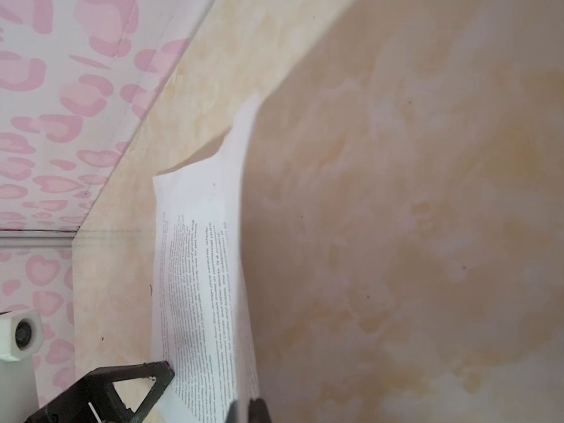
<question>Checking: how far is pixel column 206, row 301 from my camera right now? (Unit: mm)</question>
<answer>234 mm</answer>
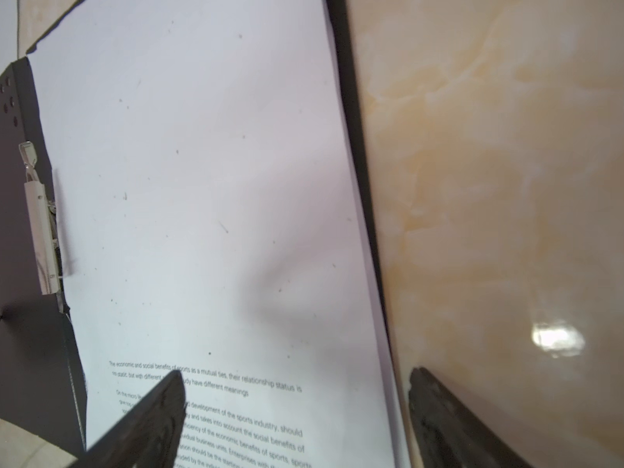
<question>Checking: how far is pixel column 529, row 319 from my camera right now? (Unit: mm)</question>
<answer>85 mm</answer>
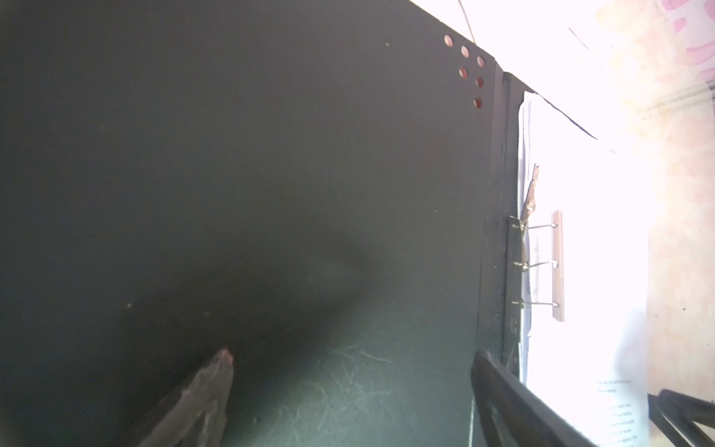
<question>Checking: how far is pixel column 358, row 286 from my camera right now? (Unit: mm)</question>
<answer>113 mm</answer>
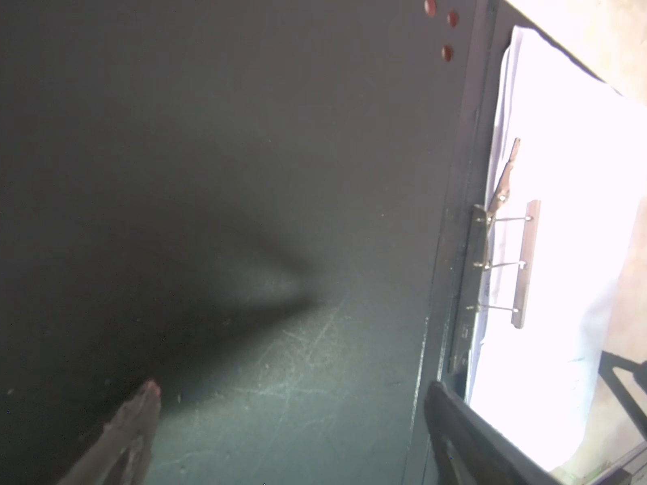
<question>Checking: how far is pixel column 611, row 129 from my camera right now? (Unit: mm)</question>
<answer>224 mm</answer>
